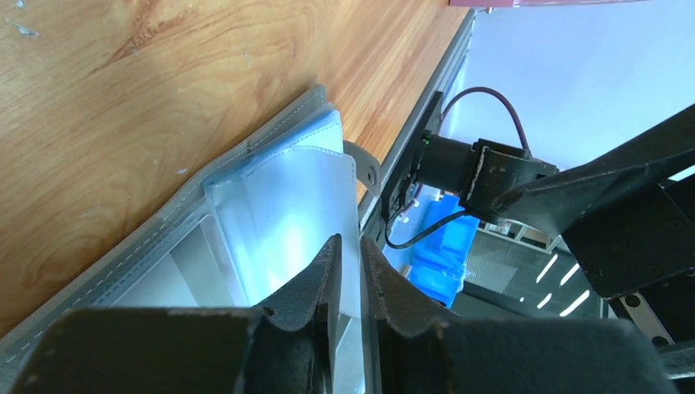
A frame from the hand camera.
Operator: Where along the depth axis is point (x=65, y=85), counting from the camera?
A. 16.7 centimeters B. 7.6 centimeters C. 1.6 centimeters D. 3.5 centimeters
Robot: B.
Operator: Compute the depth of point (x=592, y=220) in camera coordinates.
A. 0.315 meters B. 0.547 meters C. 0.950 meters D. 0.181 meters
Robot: D.
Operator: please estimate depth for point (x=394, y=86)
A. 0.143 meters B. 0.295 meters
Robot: B.
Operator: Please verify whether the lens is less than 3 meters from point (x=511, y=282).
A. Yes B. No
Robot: B.
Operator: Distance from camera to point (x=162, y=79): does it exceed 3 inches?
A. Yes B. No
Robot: A.
